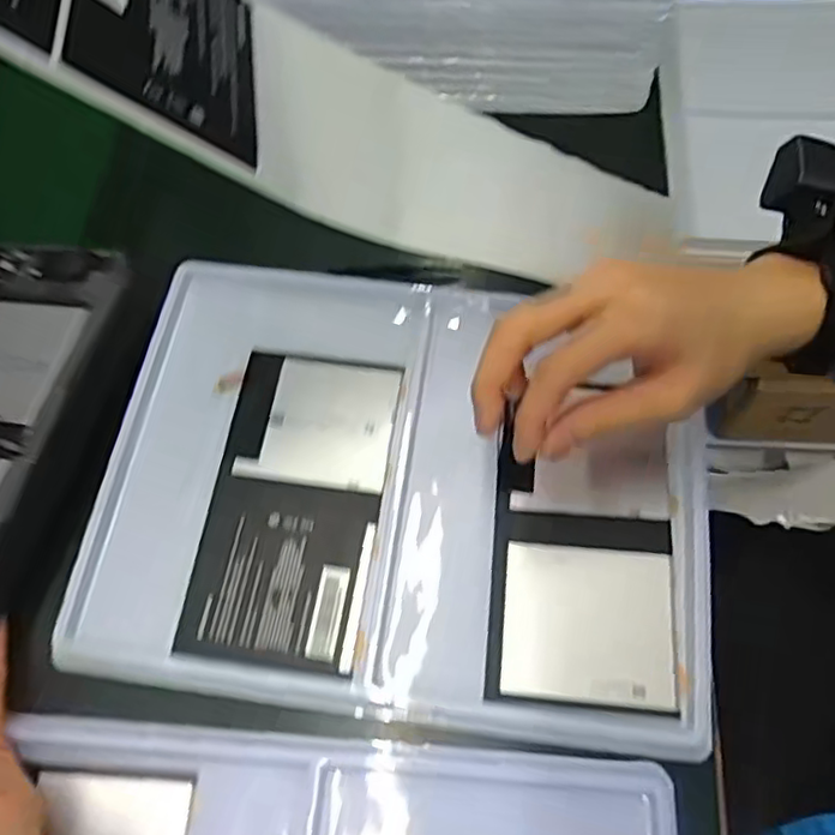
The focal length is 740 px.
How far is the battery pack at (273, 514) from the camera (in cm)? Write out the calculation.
Edge pixels: (314, 358), (262, 665)
Actual size: about 17.0 cm
Size in the image = sqrt((314 - 262)^2 + (665 - 358)^2) = 311 px
Distance = focal length * actual size / size in the image = 740 * 17.0 / 311 = 40.5 cm
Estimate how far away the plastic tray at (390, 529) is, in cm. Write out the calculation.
Edge pixels: (90, 508), (711, 591)
Actual size: about 33.9 cm
Size in the image = sqrt((711 - 90)^2 + (591 - 508)^2) = 627 px
Distance = focal length * actual size / size in the image = 740 * 33.9 / 627 = 40.0 cm
